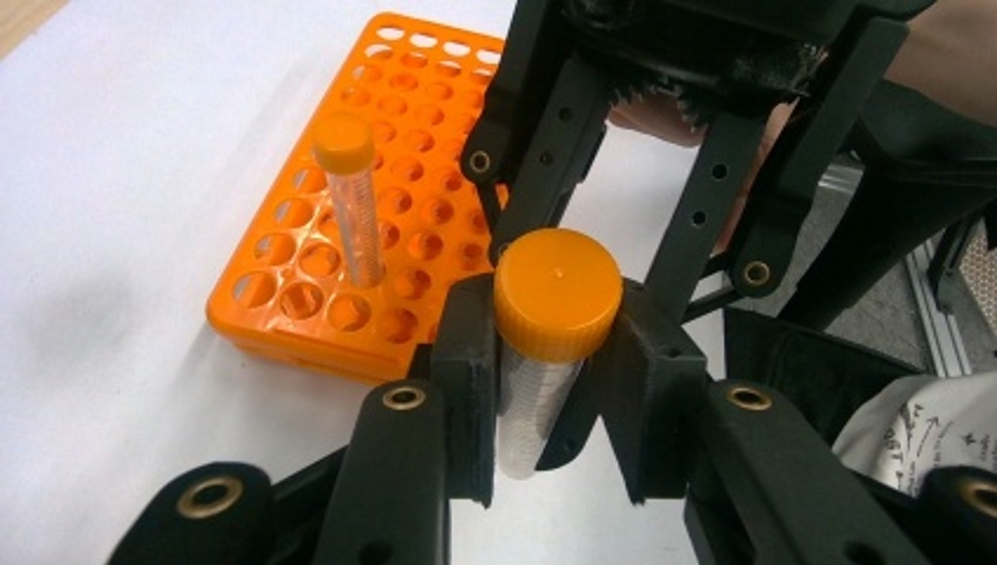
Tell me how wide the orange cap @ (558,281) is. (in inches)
About 0.8in.

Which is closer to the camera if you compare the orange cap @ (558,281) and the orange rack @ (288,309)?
The orange cap.

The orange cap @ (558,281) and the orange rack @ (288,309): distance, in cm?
About 17.9cm.

